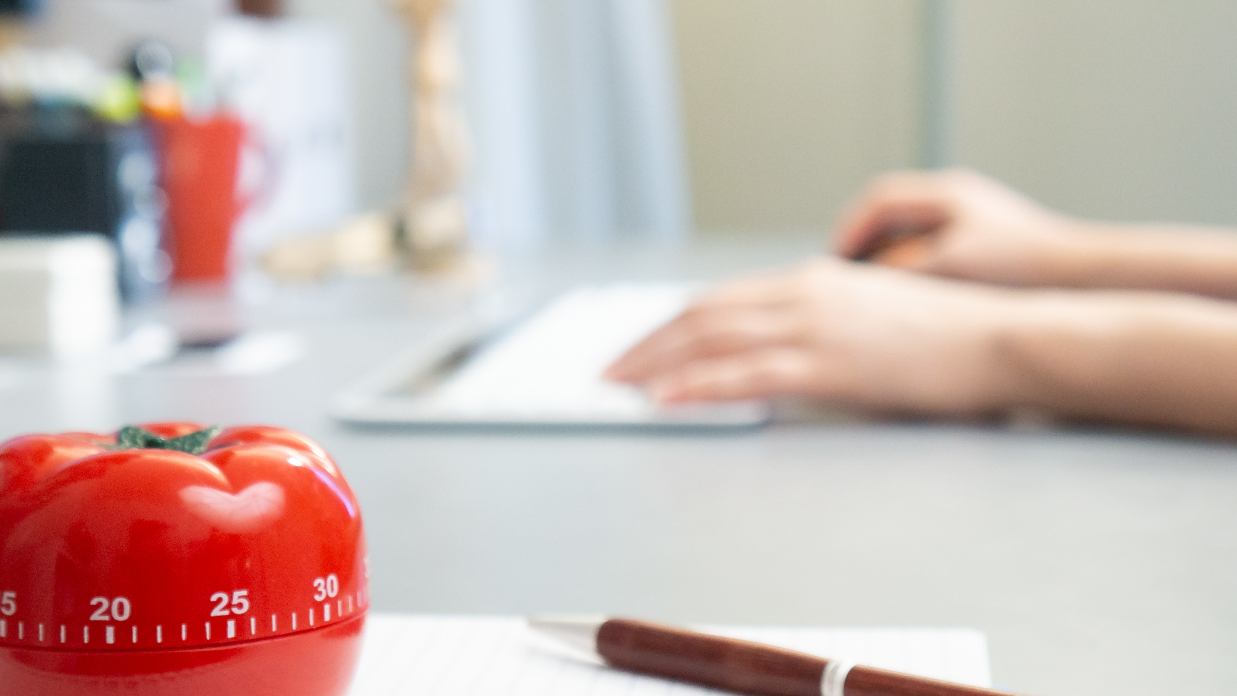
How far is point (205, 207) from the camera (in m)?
1.197
